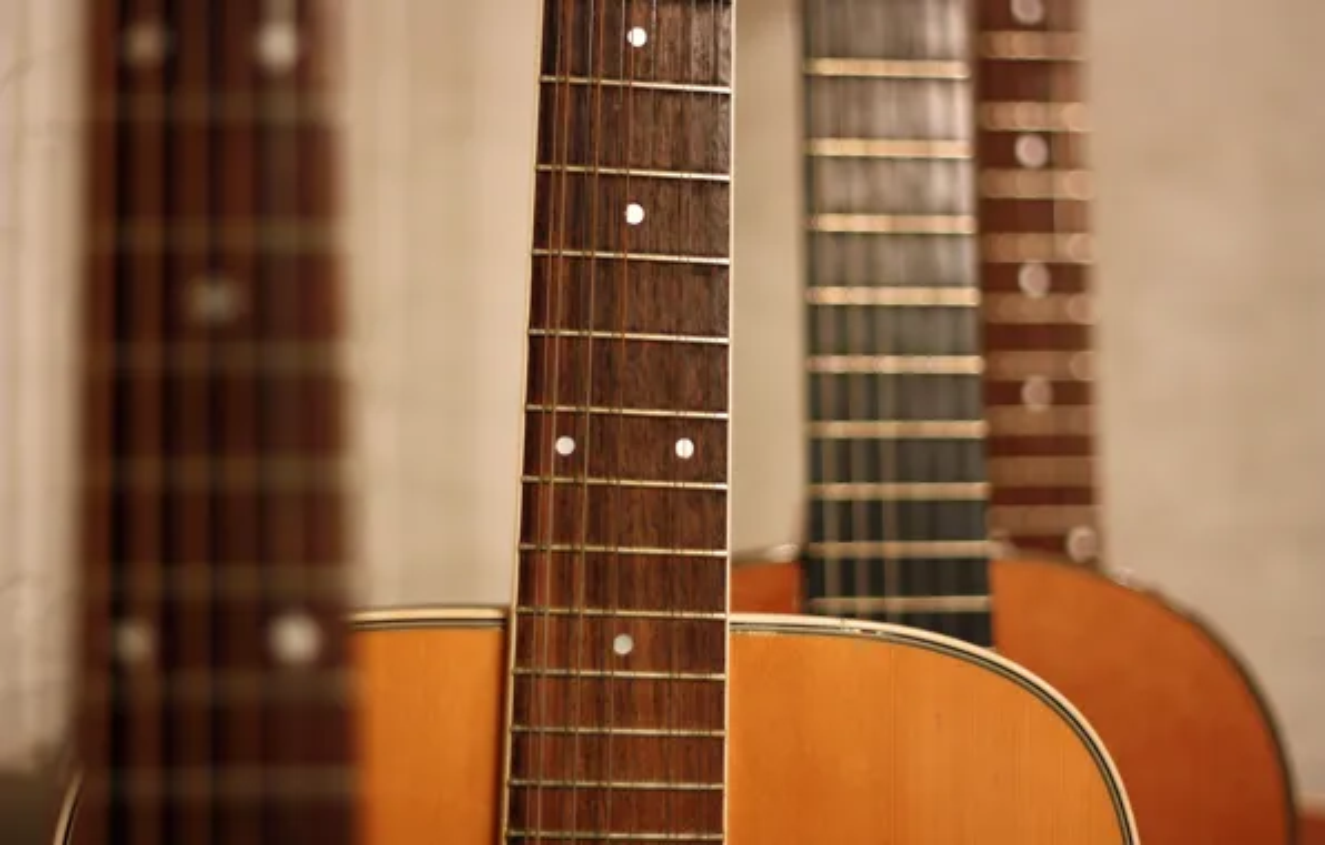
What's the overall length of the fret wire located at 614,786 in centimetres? 5.5 centimetres
